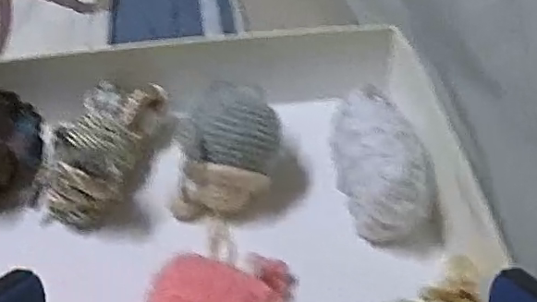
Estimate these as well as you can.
> In a vertically flipped version of this photo, is the white ball on the left or right?
A: left
B: right
B
> For a narrow frame that holds only half the photo, right or left, which half should go in so the part of the white tray located at (453, 130) is included?
A: left
B: right
B
> Would nudging the camera rightward bring the white ball closer to the middle of the view?
A: yes
B: no
A
